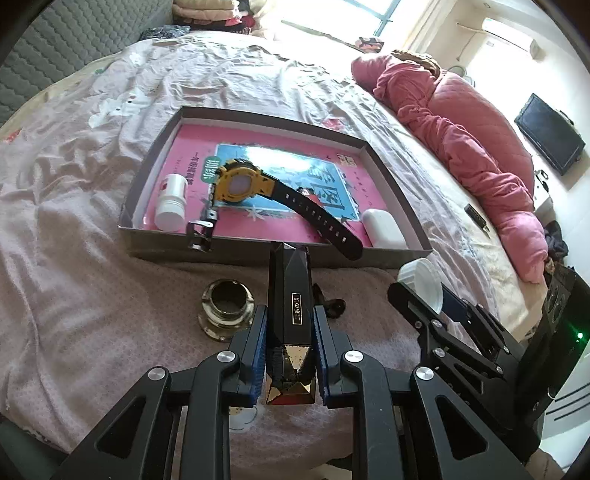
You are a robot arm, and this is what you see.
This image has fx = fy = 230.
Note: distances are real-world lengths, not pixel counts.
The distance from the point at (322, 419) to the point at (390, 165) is 440 millimeters.
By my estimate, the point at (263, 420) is 122 millimeters from the camera.
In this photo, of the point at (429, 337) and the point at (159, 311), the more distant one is the point at (159, 311).
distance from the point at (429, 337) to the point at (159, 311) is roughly 182 millimeters
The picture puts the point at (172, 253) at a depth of 159 millimeters.
